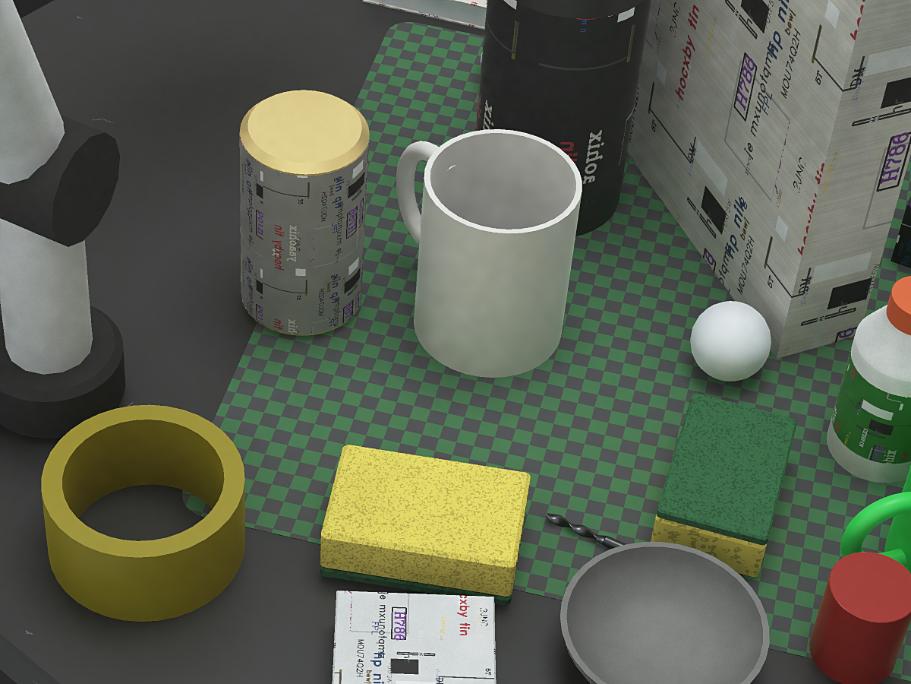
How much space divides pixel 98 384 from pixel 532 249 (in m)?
0.229

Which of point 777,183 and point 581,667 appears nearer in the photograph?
point 581,667

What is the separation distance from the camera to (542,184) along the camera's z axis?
3.682 ft

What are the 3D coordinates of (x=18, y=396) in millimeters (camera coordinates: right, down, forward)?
(-218, 27, 1052)

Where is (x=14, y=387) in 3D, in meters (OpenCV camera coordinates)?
(-0.220, 0.023, 1.053)

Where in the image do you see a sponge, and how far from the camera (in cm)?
[725,481], 104.3 cm

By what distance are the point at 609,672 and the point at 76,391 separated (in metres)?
0.300

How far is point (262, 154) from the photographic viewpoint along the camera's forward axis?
1057 mm

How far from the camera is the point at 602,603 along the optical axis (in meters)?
1.012

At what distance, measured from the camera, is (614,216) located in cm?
122.5

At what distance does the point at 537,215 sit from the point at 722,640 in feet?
0.862

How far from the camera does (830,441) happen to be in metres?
1.102

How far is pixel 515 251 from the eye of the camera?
3.485 feet

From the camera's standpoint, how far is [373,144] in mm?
1256

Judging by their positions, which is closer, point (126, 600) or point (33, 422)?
point (126, 600)

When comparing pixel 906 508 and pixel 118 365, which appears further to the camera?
pixel 118 365

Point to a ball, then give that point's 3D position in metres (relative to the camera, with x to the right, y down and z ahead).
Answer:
[730, 341], at (0.144, 0.000, 1.106)

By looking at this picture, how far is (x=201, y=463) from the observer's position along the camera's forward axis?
3.390ft

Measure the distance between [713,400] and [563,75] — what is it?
192mm
